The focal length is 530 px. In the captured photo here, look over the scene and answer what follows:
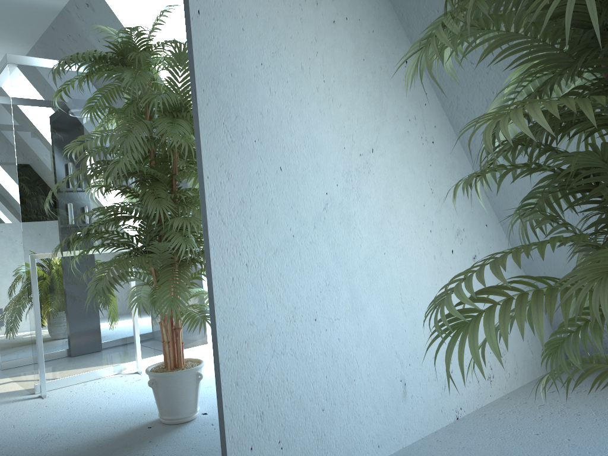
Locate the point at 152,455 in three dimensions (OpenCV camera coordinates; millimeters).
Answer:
(-404, 608, 1407)

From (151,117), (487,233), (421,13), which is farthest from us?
(487,233)

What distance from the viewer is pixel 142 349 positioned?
1405 mm

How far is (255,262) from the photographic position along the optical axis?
1.64 metres

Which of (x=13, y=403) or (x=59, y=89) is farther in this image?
(x=59, y=89)

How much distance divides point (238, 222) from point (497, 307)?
1518 mm

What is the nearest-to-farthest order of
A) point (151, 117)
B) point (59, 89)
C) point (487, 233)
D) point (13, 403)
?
1. point (13, 403)
2. point (59, 89)
3. point (151, 117)
4. point (487, 233)

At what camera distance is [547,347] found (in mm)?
1029

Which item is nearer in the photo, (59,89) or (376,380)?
(59,89)

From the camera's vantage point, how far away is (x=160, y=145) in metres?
1.47

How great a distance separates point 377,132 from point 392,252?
47 centimetres

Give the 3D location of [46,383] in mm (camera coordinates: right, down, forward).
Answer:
(-611, 370, 1249)

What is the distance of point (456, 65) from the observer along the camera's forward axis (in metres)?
2.15

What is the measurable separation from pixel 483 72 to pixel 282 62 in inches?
34.1

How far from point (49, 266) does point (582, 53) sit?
1252 millimetres

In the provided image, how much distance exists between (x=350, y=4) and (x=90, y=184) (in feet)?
3.96

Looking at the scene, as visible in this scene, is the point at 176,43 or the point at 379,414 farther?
the point at 379,414

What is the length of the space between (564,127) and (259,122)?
35.6 inches

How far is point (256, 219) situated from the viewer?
165 cm

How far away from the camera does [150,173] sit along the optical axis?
1.45m

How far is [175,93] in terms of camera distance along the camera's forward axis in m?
1.51

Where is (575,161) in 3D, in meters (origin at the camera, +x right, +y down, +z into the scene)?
(0.44, -0.11, 0.85)

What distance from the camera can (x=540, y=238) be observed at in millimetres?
2507
